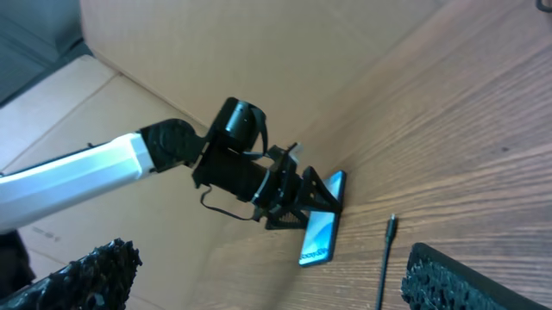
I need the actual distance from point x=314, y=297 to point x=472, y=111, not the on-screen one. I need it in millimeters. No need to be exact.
Roughly 299mm.

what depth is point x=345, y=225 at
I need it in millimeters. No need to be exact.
About 398mm from the camera.

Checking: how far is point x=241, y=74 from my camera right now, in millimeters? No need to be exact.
Roughly 815mm from the viewpoint.

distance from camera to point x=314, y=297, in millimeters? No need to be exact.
About 373mm from the camera.

